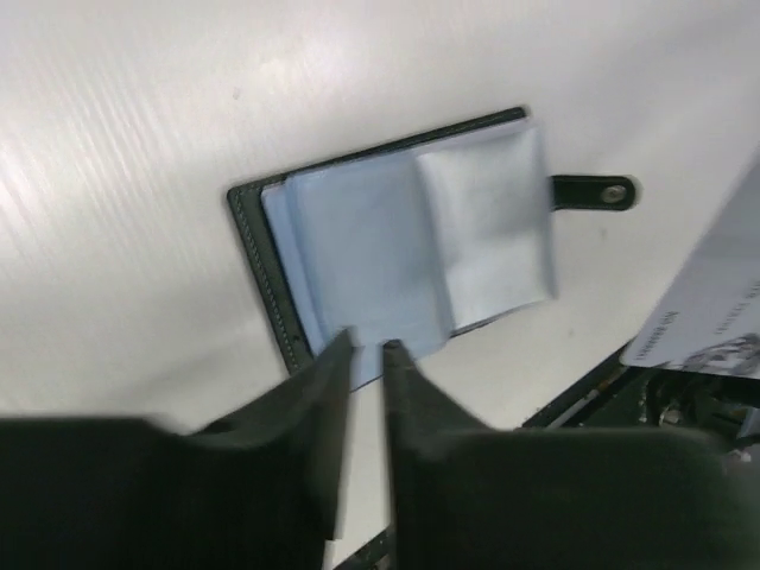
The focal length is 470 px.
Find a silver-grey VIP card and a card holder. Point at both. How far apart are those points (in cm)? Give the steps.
Silver-grey VIP card: pixel (703, 329), depth ≈ 13.0 cm
Card holder: pixel (399, 238), depth ≈ 20.9 cm
Gap across the image ≈ 9.0 cm
Depth gap = 20.9 − 13.0 = 7.9 cm
Total distance = √(gap across the image² + depth gap²) = √(9.0² + 7.9²) = 12.0 cm
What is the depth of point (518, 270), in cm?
24.8
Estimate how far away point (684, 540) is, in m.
0.028
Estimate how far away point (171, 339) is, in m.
0.179
